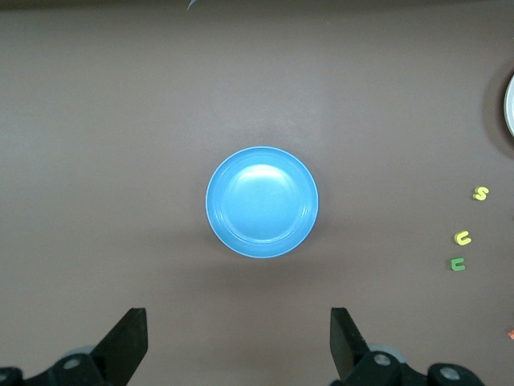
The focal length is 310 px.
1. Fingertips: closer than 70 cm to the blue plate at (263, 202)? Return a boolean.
true
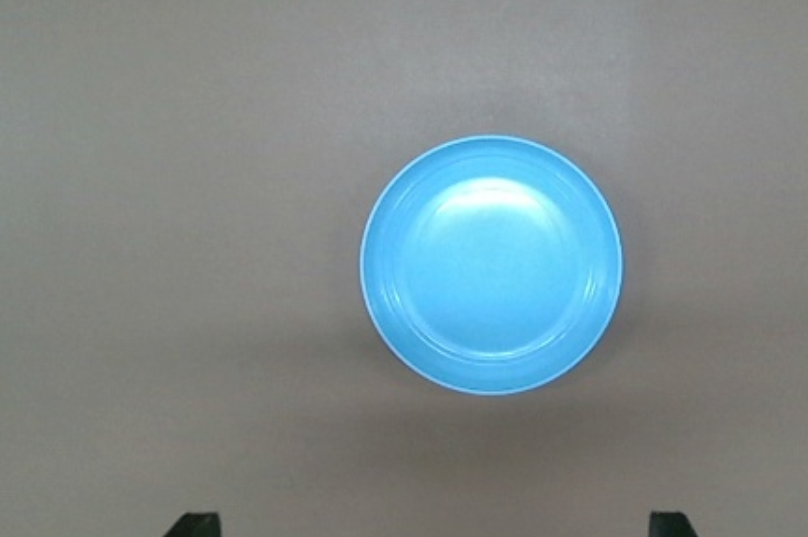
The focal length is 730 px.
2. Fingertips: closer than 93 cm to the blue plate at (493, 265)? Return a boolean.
true
